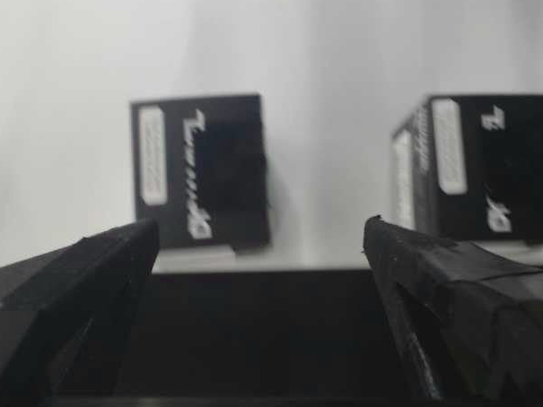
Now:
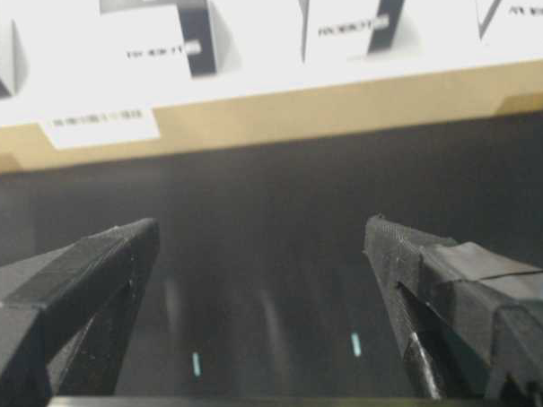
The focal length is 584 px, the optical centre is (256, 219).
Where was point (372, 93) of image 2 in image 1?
out of view
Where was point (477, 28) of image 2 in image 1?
out of view
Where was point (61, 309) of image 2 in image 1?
on the gripper
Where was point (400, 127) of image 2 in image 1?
out of view
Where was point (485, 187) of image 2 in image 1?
out of view
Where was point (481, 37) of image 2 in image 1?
out of view
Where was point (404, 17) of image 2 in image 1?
out of view
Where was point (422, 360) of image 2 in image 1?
on the gripper
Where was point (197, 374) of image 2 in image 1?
out of view
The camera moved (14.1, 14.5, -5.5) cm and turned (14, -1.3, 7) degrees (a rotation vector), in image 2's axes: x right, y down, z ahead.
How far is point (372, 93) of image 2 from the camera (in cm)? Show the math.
In image 1: out of view, so can't triangulate
Depth ≈ 36.9 cm
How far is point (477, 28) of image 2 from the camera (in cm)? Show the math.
In image 1: out of view, so can't triangulate
Depth ≈ 31.3 cm
